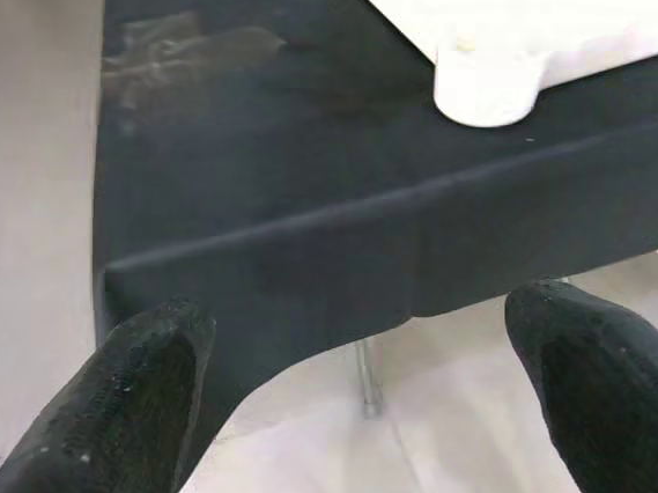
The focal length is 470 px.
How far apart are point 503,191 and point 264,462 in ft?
2.351

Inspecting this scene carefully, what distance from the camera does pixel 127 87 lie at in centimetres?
38.1

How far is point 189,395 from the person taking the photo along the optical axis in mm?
84

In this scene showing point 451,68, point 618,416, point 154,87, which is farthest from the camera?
point 154,87

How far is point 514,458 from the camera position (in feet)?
2.616

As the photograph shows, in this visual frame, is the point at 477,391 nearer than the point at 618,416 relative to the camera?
No

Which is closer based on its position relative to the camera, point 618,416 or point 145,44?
point 618,416

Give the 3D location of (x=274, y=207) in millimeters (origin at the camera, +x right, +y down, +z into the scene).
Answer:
(-33, -23, 281)

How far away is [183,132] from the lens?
0.335m

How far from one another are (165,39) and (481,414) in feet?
2.541

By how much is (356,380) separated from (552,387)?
0.862m

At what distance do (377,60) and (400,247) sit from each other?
163 millimetres

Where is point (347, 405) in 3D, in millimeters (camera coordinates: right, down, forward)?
(33, 299, 881)

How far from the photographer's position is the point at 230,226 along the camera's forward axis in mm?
275

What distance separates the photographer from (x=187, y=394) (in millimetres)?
83

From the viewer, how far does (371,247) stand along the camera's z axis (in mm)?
291

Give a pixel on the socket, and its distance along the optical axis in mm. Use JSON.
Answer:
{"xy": [487, 87], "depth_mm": 273}

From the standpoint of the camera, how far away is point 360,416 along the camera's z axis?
0.866 meters
